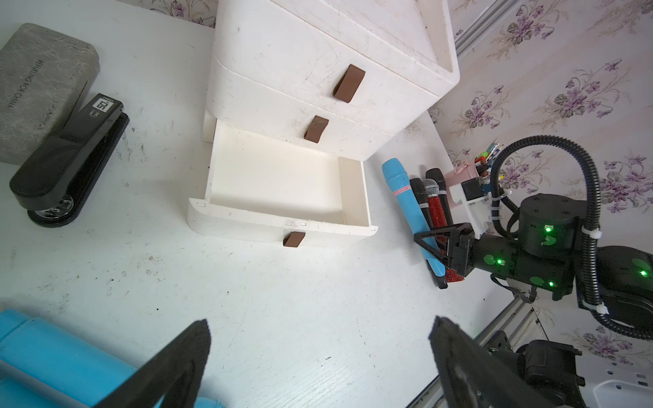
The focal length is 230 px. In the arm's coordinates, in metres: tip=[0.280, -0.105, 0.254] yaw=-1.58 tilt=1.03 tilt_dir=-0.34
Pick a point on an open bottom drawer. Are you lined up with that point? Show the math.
Open bottom drawer: at (247, 221)
Where the gripper would land if lowered vertically: (230, 327)
Gap right in the image ≈ -0.011 m (measured in the arm's xy plane; from this camera angle, the point appears right of the landing spot)
Gap up in the image ≈ 0.105 m
Image right, in the arm's axes = (cos(yaw), sin(yaw)) = (cos(-1.58), sin(-1.58)) = (-0.009, -1.000)
Image up, in the arm's axes = (-sin(yaw), cos(yaw)) = (1.000, -0.009)
Move = gap right × image right + gap up × image up = -0.011 × (-0.009, -1.000) + 0.105 × (1.000, -0.009) = (0.105, 0.010) m
New position = tip + move = (0.280, -0.105) + (0.105, 0.010) = (0.385, -0.095) m
Length of the move = √(0.105² + 0.010²) = 0.105 m
Lined up (within 0.02 m)? 0.105 ≥ 0.02, so no
